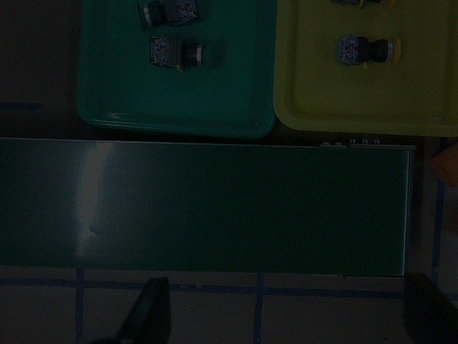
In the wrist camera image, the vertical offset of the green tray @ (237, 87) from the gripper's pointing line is 10.1 cm up.
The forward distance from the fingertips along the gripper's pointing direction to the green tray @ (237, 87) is 36.3 cm.
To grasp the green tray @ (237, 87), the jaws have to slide left.
